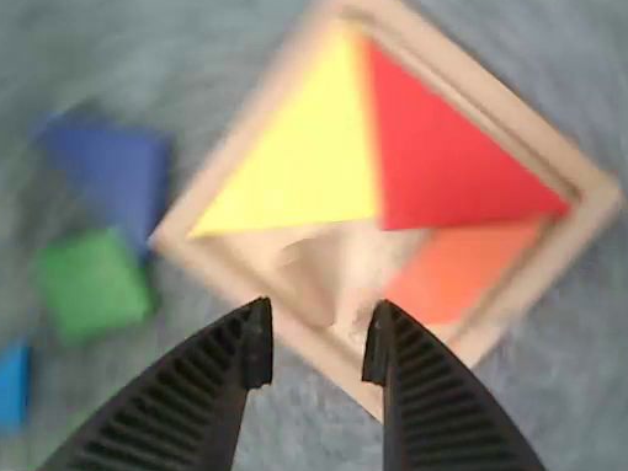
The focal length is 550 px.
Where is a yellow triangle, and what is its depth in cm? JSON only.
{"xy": [303, 161], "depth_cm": 20.1}
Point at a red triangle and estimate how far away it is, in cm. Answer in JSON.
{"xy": [437, 161], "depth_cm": 19.6}
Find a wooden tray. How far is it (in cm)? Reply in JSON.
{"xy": [599, 199], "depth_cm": 19.7}
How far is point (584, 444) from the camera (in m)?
0.220
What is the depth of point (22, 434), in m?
0.223
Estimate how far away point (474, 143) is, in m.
0.195
